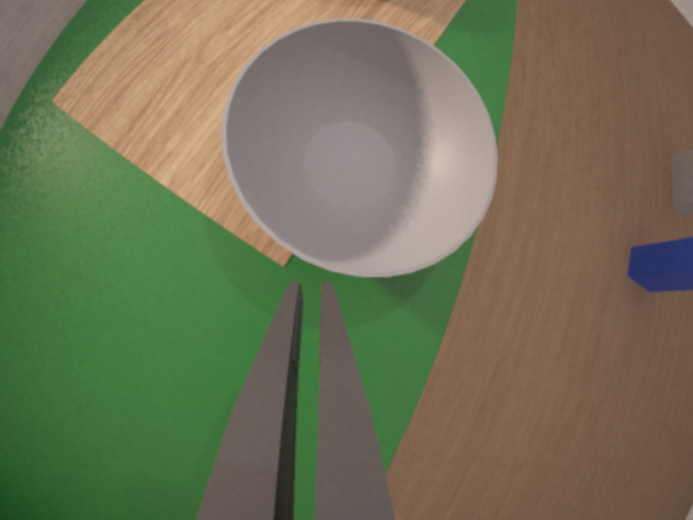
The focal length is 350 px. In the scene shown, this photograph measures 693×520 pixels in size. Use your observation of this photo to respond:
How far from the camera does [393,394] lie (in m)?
0.28

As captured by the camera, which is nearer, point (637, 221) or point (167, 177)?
point (167, 177)

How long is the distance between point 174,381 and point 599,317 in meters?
1.74

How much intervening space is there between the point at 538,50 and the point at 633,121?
826 millimetres

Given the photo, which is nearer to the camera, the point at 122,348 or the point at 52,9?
the point at 122,348

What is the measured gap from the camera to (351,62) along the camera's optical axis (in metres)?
0.26

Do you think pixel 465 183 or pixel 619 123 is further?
pixel 619 123

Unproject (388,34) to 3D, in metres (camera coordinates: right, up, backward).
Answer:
(0.035, 0.174, -0.231)

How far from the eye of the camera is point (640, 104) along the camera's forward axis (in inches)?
62.39

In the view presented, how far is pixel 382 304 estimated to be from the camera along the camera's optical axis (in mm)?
284

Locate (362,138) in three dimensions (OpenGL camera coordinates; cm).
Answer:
(1.4, 10.4, -28.6)

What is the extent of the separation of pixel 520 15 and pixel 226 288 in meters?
2.07

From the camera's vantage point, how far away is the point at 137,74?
25.5cm

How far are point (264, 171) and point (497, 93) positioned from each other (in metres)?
0.27

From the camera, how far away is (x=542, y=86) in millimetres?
1382

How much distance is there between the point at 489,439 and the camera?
119.3cm

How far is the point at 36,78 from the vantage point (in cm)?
23.2
